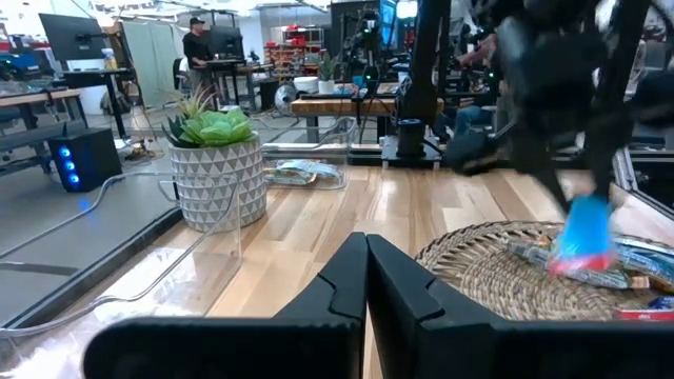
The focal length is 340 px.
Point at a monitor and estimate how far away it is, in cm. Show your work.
Location: (76, 36)
Edge pixels: (47, 37), (104, 37)
Span in pixels = 104 − 47 = 57 px
Physical span ≈ 60.9 cm
Depth = focal length × physical span ÷ span in pixels = 340 × 60.9 ÷ 57 = 363.3 cm
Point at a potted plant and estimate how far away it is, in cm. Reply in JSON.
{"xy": [216, 146], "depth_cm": 46.9}
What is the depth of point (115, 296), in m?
0.373
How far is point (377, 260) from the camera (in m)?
0.085
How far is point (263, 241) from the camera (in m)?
0.473
